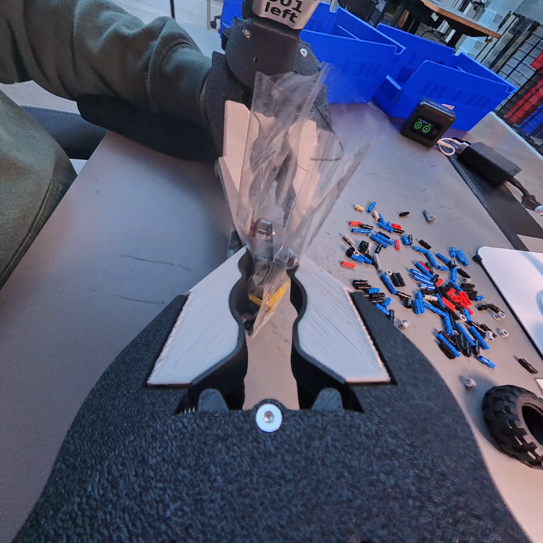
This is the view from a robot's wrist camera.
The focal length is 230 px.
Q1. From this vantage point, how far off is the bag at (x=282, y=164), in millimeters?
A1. approx. 98mm

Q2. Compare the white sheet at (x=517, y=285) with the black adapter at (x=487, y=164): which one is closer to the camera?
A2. the white sheet

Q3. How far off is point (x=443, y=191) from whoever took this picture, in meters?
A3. approx. 0.391m

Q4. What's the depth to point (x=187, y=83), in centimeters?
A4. approx. 22.6cm

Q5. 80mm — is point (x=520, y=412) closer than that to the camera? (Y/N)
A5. N

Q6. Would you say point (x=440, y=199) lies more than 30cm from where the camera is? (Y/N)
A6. Y

